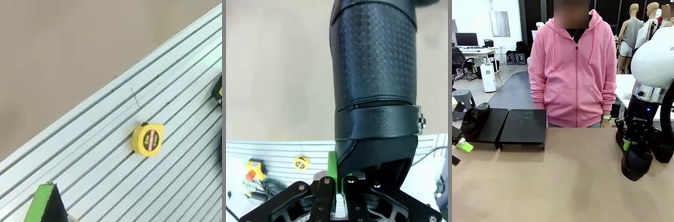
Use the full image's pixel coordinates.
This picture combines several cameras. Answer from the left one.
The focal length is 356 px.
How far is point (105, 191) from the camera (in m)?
0.60
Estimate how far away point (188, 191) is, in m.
0.75
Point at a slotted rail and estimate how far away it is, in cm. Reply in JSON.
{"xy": [162, 97], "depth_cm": 68.2}
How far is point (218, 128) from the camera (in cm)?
80.9
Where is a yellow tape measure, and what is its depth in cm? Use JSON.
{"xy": [150, 139], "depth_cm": 63.7}
